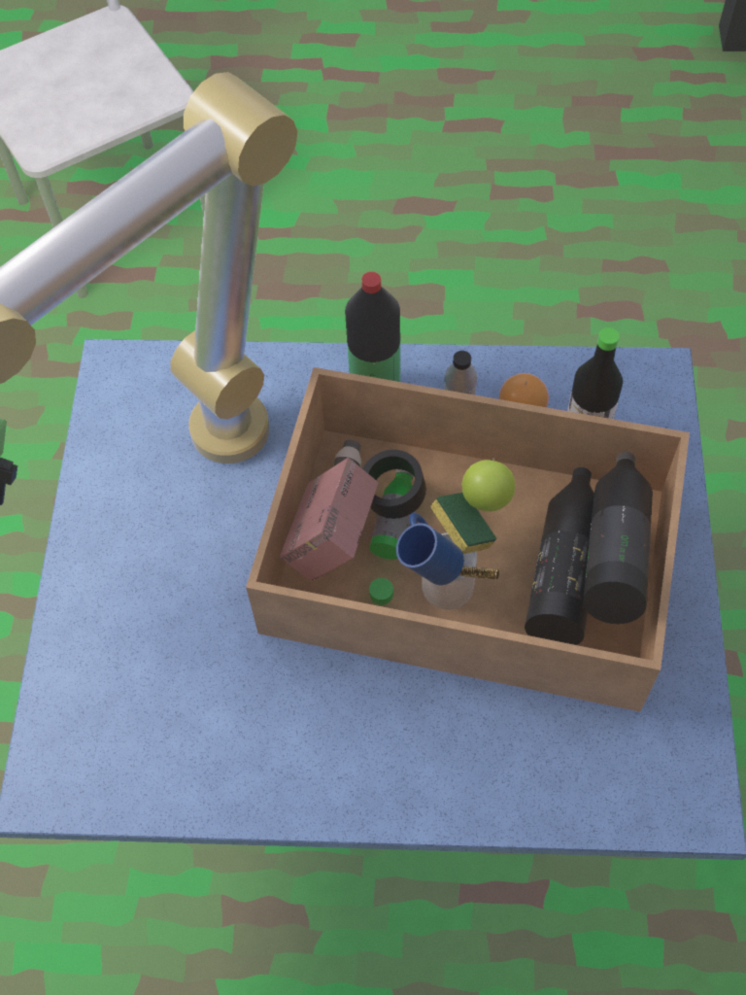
**Determine the physical width of the bottle at (619, 544). [meters] Number only.**
0.08

